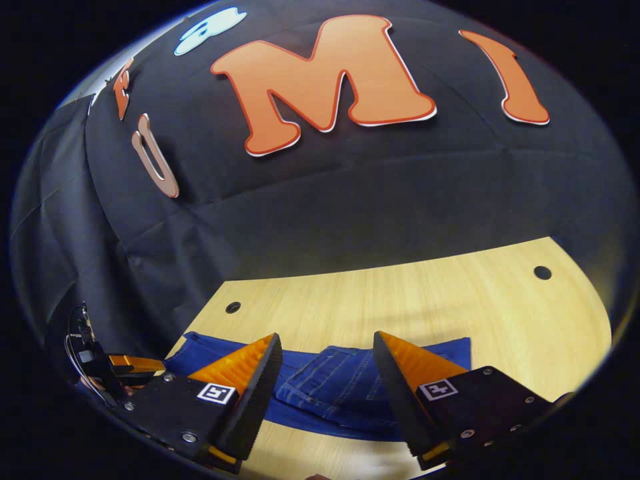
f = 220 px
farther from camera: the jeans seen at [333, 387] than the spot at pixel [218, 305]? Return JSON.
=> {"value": false}
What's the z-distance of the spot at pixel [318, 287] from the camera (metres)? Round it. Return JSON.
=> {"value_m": 0.53}
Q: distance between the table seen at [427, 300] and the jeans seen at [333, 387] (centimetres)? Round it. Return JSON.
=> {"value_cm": 26}
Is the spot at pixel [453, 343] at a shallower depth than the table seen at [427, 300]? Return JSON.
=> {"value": true}
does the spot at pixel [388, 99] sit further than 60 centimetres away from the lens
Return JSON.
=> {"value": false}
